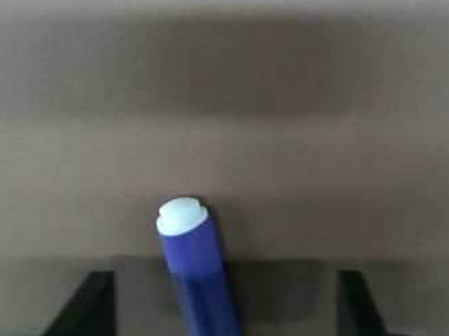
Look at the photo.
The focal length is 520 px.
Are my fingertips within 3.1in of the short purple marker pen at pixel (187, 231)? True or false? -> True
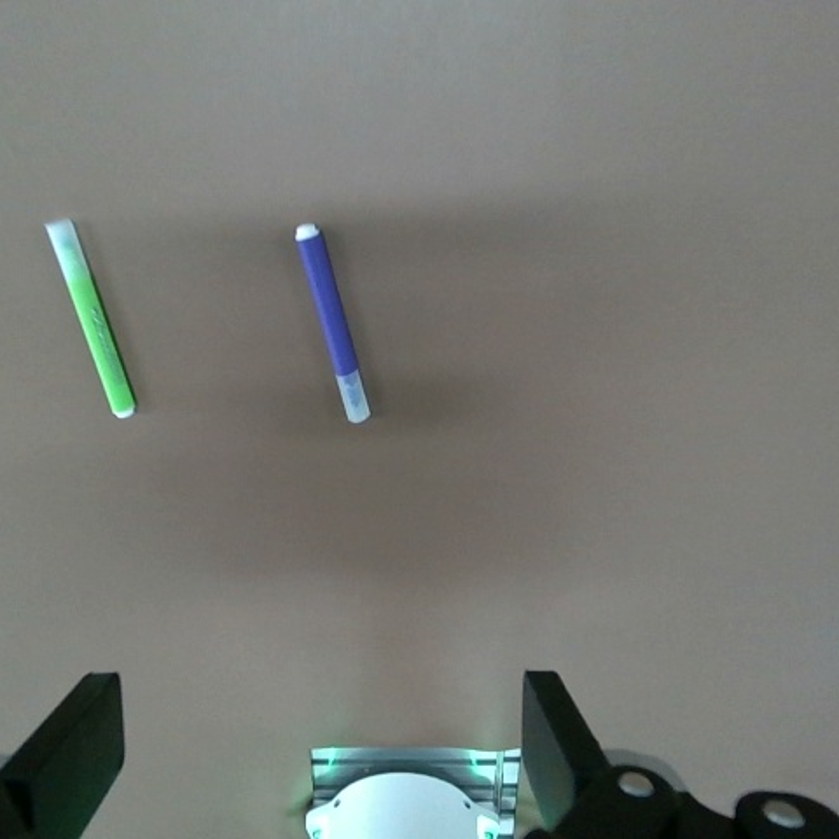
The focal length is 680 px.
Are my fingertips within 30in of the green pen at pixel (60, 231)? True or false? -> True
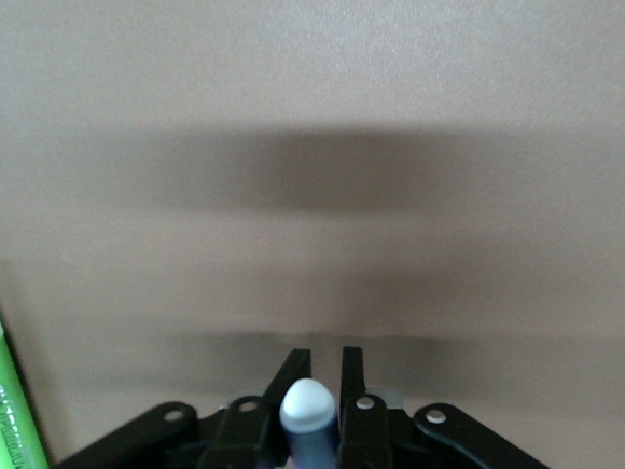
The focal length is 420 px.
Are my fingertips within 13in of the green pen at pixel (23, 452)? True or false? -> True
